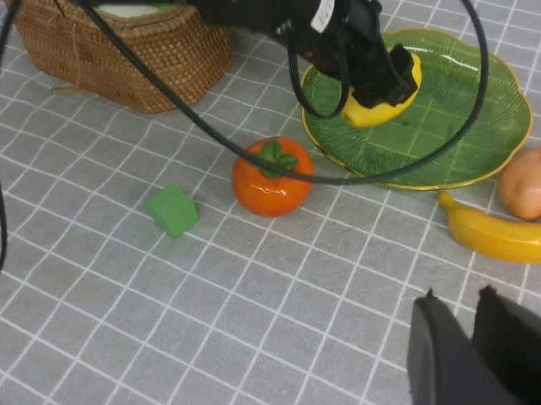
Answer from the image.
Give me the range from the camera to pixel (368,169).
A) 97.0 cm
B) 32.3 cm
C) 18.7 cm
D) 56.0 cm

D

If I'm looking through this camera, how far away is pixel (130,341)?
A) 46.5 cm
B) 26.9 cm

A

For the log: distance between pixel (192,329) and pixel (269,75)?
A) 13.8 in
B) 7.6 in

A

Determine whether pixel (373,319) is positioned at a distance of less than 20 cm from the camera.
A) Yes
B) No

B

